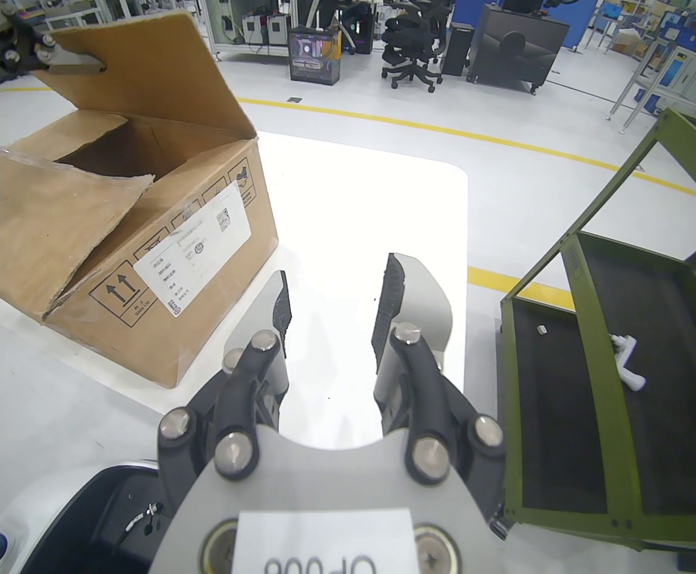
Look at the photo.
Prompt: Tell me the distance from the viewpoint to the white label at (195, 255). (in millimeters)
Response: 244 mm.

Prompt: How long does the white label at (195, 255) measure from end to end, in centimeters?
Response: 12.4 cm.

